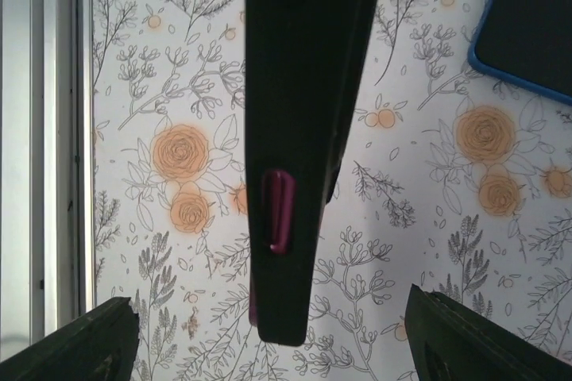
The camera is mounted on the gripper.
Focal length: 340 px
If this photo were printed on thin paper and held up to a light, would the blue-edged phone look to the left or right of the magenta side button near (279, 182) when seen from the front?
right

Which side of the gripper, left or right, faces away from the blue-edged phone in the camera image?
left

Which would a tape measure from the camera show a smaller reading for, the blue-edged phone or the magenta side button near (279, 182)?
the magenta side button

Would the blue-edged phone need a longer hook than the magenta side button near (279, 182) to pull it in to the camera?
yes

